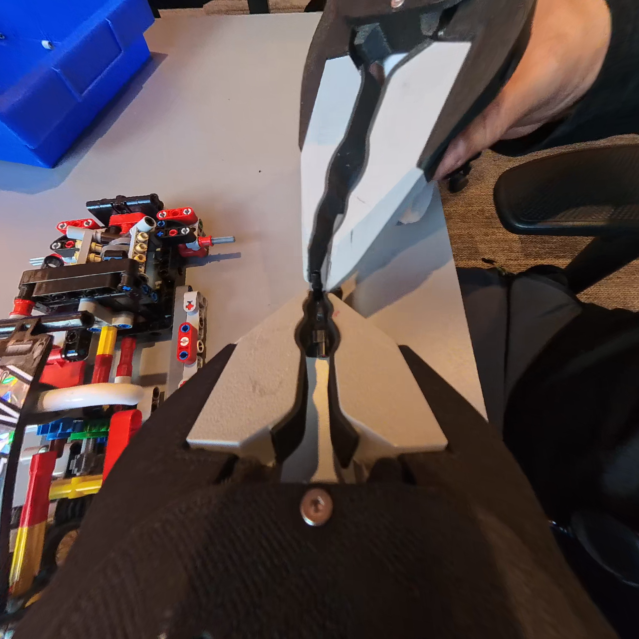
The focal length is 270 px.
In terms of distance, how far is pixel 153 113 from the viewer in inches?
10.35

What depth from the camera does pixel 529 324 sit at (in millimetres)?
255

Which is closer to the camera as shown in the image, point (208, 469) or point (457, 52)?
point (208, 469)

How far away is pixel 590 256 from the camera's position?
1.077 feet

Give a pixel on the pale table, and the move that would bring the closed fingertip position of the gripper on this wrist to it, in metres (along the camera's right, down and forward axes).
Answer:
[242, 138], offset (-0.071, -0.150, 0.093)

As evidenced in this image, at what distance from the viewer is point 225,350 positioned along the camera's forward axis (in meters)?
0.092

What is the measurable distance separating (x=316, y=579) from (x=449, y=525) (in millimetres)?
25

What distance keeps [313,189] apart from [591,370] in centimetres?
22.3

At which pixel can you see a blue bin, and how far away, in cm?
(62,76), 21.1 cm

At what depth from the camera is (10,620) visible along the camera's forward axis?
8.1cm

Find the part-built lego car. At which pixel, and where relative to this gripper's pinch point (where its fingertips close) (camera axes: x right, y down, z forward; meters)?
(104, 311), offset (-0.114, 0.011, -0.010)

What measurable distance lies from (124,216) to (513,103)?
8.81 inches

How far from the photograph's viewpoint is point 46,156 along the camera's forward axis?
0.227 m

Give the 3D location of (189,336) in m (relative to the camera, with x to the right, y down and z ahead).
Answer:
(-0.074, 0.010, 0.152)

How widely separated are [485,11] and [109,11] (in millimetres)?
330

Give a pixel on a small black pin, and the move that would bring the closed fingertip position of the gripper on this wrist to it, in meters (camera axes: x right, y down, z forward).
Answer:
(318, 337), offset (0.000, 0.025, -0.005)

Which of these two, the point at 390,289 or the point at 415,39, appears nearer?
the point at 415,39

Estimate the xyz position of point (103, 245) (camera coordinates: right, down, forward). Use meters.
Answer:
(-0.132, -0.045, 0.164)

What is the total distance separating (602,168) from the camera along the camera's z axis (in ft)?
0.761

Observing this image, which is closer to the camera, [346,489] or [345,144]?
[346,489]

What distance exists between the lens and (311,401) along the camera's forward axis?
15.6 centimetres
